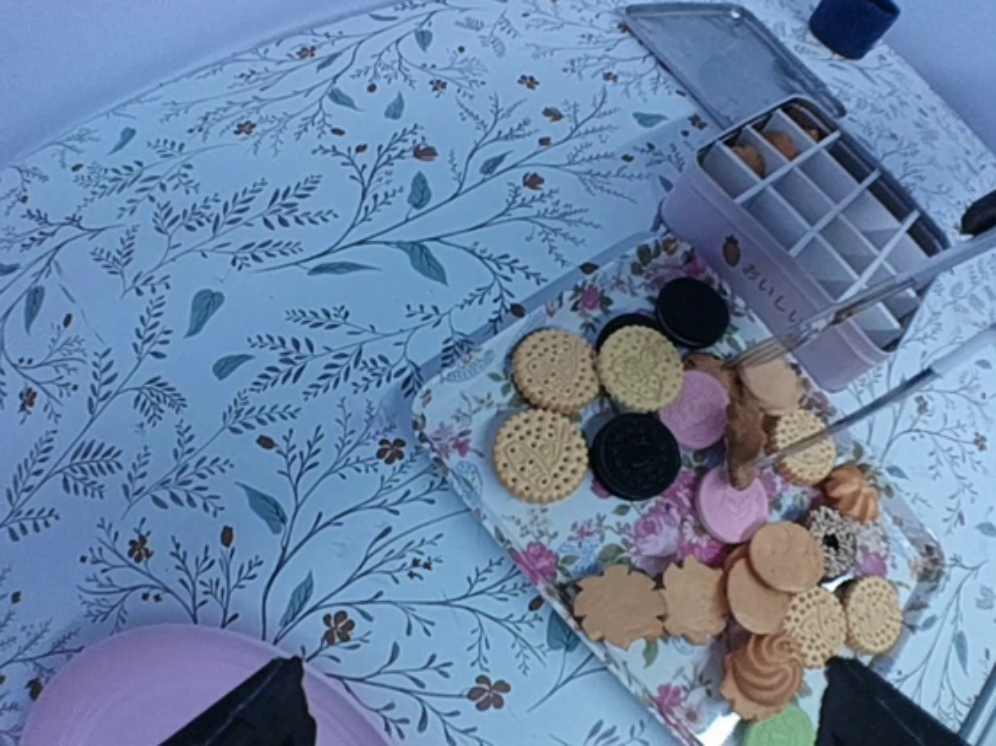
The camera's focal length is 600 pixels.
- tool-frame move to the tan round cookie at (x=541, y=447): 1.1 cm to the left / 6.3 cm down / 19.4 cm forward
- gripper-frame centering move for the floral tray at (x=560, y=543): 0.2 cm to the left / 10.4 cm down
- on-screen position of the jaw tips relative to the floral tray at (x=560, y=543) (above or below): Below
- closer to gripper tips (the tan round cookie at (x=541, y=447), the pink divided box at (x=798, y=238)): The tan round cookie
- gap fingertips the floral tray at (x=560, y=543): 19.8 cm
